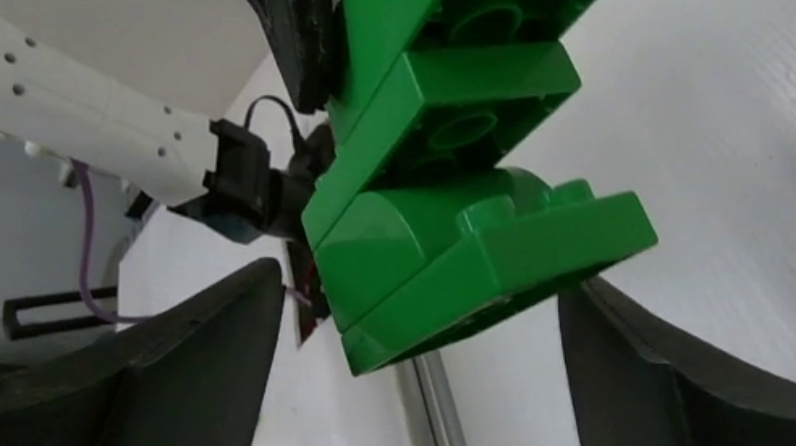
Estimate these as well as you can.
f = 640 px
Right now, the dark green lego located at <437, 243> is five centimetres from the gripper tips.
